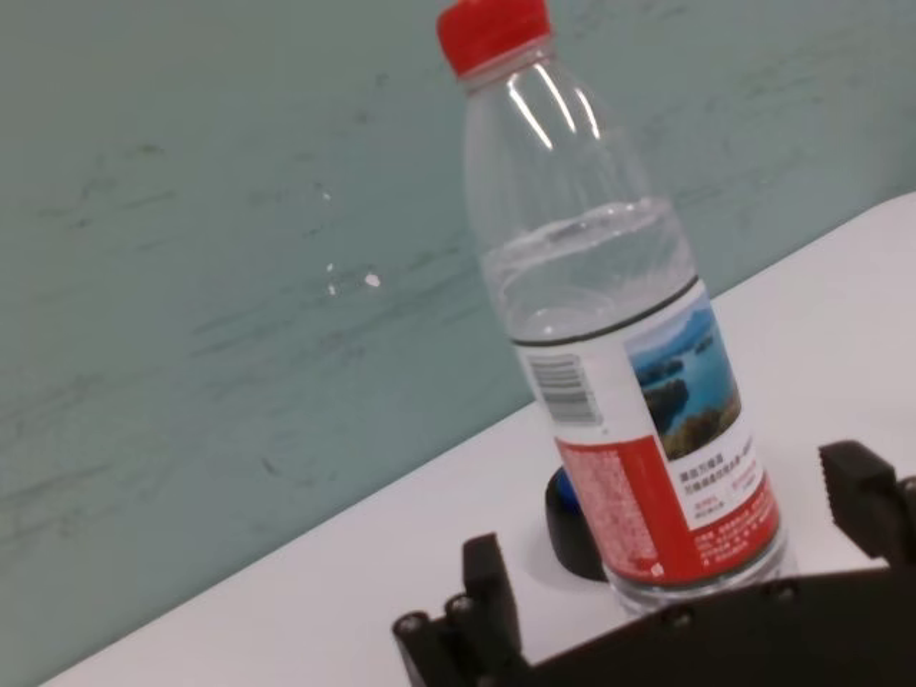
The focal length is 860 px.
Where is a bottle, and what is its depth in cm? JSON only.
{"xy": [598, 296], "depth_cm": 25.3}
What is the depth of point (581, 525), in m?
0.369
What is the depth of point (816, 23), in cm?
67.7
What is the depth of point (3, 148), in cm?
44.6
